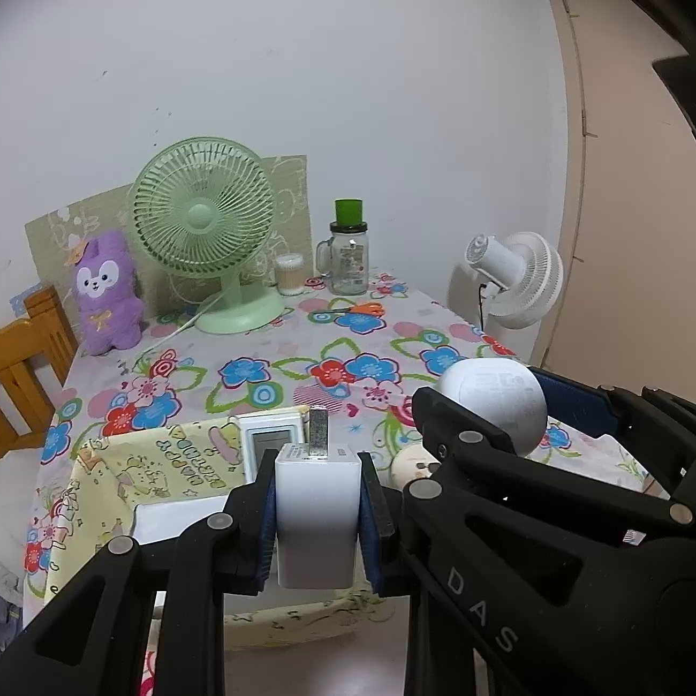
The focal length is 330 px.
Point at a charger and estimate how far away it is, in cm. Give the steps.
Position in the image: (317, 479)
Opposite edges: (275, 497), (359, 497)
Apparent span = 359 - 275 = 84 px
True span ~ 2.5 cm
Depth = focal length * true span / apparent span = 330 * 2.5 / 84 = 9.8 cm
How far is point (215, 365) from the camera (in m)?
0.47
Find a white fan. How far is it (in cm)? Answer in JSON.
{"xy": [525, 269], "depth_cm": 70.6}
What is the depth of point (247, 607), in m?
0.20
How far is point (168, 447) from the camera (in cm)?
23.4
